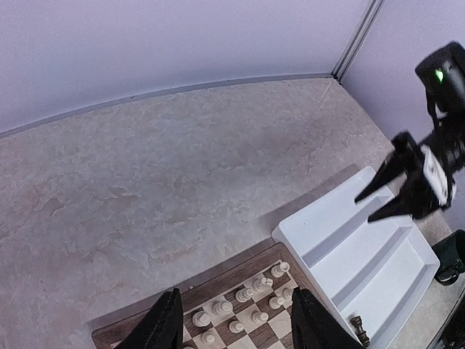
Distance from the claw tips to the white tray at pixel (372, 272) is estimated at 0.389 metres.
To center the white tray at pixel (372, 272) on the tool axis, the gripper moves 0.240 metres right and 0.230 metres down.
